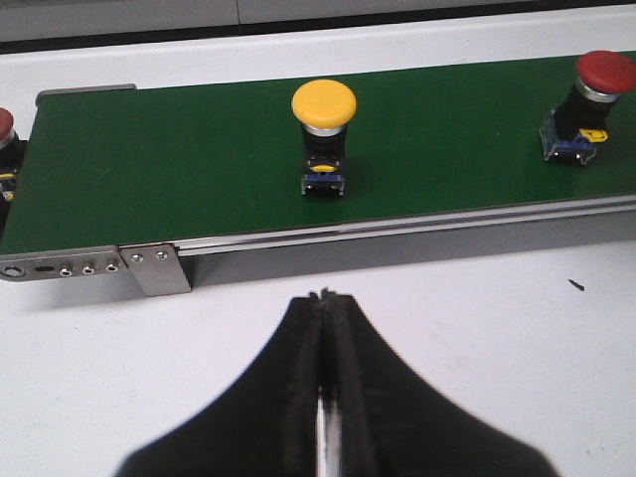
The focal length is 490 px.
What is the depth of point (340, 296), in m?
0.12
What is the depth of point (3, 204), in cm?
35.0
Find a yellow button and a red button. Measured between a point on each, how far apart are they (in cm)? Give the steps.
Yellow button: at (323, 103), depth ≈ 29.7 cm
Red button: at (608, 72), depth ≈ 31.6 cm
Gap across the image ≈ 18.5 cm
Depth gap = 31.6 − 29.7 = 1.9 cm
Distance = √(gap across the image² + depth gap²) = √(18.5² + 1.9²) = 18.6 cm
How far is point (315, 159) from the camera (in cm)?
32.0
